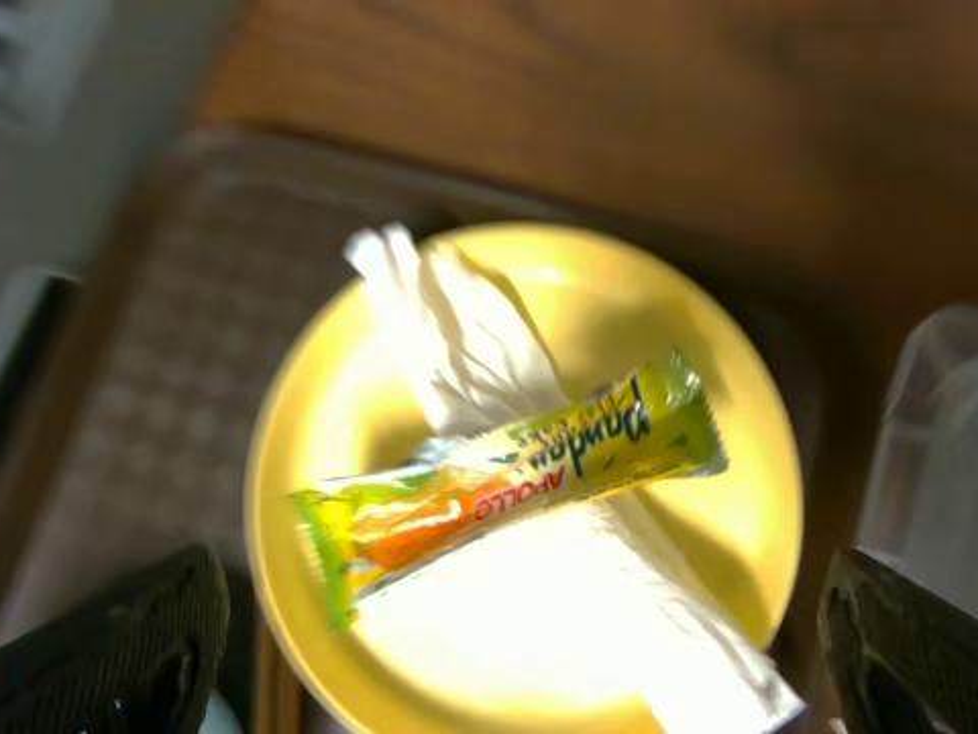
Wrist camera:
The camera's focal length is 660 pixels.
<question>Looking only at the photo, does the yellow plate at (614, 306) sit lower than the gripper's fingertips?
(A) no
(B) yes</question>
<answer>(A)</answer>
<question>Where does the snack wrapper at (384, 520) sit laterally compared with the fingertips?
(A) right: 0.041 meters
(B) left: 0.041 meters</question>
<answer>(B)</answer>
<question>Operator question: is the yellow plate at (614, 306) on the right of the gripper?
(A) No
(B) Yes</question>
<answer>(B)</answer>
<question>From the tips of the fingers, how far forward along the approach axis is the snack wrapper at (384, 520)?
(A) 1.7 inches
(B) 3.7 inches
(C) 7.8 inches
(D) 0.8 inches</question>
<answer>(B)</answer>
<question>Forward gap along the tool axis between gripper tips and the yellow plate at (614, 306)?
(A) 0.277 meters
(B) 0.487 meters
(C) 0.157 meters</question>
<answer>(C)</answer>
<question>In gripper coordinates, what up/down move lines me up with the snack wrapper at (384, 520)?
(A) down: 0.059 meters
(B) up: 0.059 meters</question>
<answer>(A)</answer>
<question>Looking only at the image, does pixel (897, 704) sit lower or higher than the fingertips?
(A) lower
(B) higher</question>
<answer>(A)</answer>
